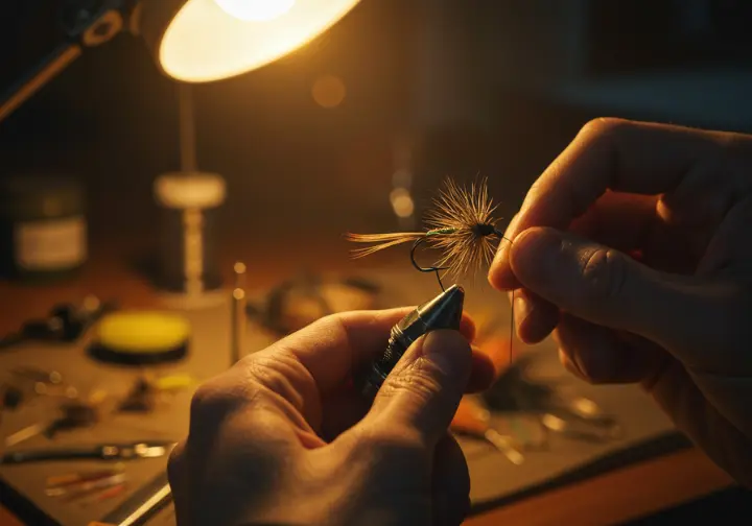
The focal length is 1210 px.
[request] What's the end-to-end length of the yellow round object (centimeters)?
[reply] 5.3 cm
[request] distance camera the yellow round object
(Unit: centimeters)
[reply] 70.5 cm
